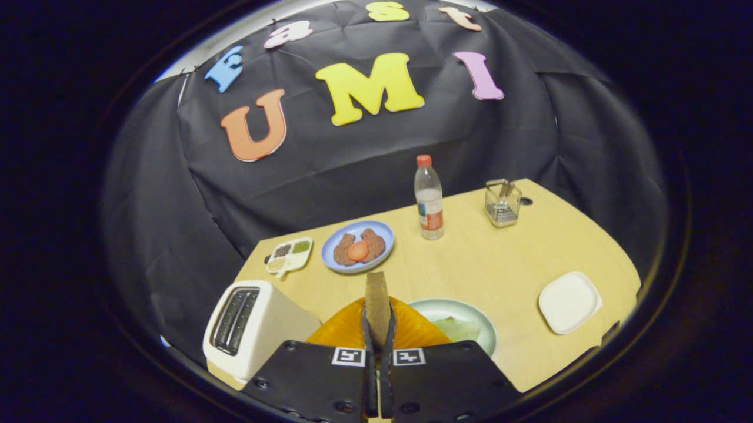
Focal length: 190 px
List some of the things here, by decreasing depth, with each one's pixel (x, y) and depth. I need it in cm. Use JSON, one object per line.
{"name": "colorful foam letter", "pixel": [242, 146], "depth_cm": 59.1}
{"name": "blue plate", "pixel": [382, 229], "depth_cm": 56.3}
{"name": "colorful foam letter", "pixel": [389, 83], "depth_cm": 55.3}
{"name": "white divided sauce dish", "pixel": [293, 254], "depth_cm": 54.4}
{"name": "brown meat piece", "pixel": [376, 244], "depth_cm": 51.0}
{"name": "brown meat piece", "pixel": [340, 256], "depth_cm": 49.6}
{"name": "red tomato slice", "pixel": [357, 251], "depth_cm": 48.6}
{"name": "clear plastic bottle", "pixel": [427, 189], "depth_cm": 41.7}
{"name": "metal wire basket", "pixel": [502, 198], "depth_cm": 39.8}
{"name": "light green plate", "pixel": [433, 309], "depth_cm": 29.2}

